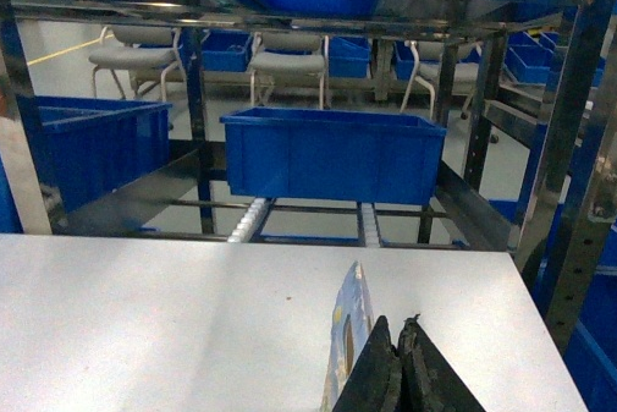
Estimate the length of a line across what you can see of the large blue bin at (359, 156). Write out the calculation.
True size: about 45.1 cm
Endpoints: (226, 150), (438, 160)
Size in the image = sqrt((438 - 226)^2 + (160 - 150)^2) = 212 px
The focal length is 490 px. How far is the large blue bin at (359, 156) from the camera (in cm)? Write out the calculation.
Distance = focal length * true size / size in the image = 490 * 45.1 / 212 = 104.2 cm
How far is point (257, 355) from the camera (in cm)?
46.5
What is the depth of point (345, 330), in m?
0.312
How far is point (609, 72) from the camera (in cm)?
58.7
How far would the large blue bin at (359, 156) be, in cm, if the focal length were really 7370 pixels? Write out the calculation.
Distance = focal length * true size / size in the image = 7370 * 45.1 / 212 = 1567.9 cm
